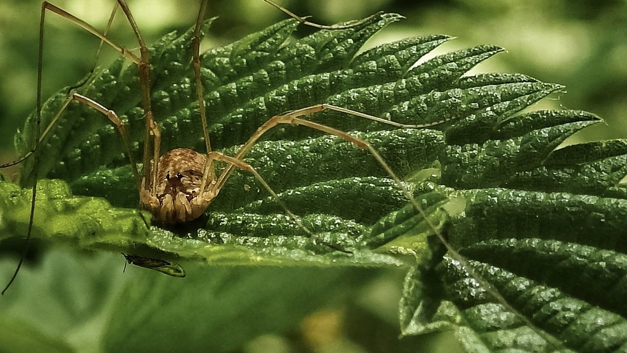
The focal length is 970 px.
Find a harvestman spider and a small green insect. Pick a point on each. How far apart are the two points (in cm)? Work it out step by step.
Harvestman spider: at (189, 167), depth ≈ 8.6 cm
Small green insect: at (155, 265), depth ≈ 7.5 cm
Difference in the image plane ≈ 0.7 cm
Depth difference = 8.6 - 7.5 = 1.1 cm
Total distance = √(difference in the image plane² + depth difference²) = √(0.7² + 1.1²) = 1.3 cm
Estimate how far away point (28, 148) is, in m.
0.082
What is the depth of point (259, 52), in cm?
8.2
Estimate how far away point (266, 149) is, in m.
0.082
